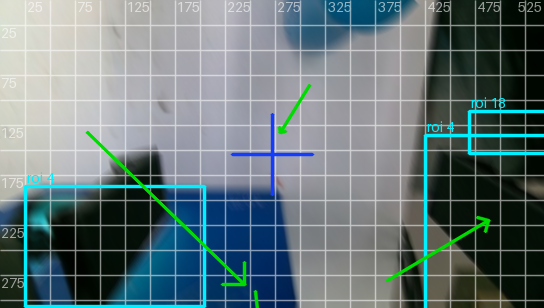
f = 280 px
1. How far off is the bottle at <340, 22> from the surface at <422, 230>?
approximately 112.2 centimeters
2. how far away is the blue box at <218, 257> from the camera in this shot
approximately 18.9 centimeters
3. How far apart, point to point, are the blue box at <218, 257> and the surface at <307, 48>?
approximately 18.8 centimeters
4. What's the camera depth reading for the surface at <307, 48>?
approximately 24.8 centimeters
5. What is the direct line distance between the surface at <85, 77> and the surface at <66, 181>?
approximately 11.0 centimeters
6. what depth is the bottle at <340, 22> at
approximately 12.2 centimeters
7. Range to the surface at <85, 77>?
approximately 26.1 centimeters
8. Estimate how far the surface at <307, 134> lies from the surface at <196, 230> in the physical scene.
approximately 14.0 centimeters
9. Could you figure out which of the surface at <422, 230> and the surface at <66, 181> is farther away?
the surface at <422, 230>
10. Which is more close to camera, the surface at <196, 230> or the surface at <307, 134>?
the surface at <196, 230>
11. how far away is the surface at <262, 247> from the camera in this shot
approximately 19.9 centimeters
